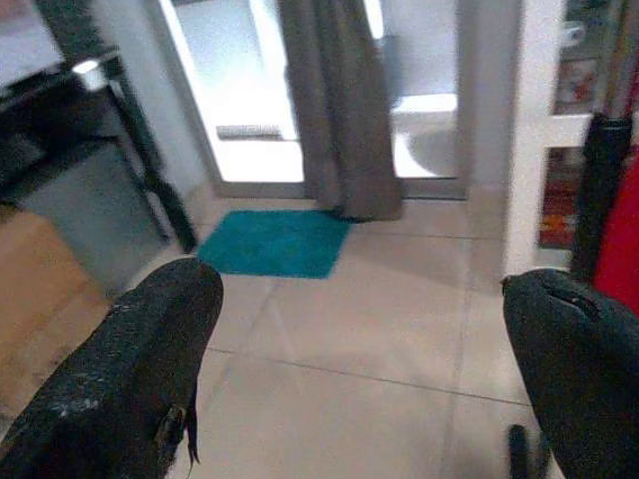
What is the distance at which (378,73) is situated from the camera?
3.897ft

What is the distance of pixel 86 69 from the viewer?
1213 mm

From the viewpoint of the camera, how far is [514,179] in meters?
0.930

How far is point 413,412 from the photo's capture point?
3.186 feet

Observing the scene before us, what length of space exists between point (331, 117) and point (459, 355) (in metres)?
0.709

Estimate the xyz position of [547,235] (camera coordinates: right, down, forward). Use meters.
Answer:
(0.540, -0.009, 1.078)

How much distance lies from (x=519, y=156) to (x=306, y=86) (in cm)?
59.4

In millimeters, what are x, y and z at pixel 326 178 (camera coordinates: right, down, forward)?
(23, -183, 1379)

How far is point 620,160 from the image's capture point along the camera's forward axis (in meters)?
0.331

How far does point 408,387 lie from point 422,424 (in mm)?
92

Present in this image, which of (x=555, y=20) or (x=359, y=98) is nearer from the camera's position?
(x=555, y=20)

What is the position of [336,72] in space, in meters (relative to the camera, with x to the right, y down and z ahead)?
(0.046, -0.431, 1.191)

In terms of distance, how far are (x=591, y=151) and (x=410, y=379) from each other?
2.609ft

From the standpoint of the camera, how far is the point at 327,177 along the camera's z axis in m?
1.376

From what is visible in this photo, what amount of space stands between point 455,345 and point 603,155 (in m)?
0.819

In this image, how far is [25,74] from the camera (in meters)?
1.076

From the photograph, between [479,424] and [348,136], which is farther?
[348,136]

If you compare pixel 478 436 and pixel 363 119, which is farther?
pixel 363 119

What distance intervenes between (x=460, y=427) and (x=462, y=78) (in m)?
0.885

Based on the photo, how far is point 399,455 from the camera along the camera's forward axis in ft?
2.972

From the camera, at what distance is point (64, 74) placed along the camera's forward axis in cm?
116.2
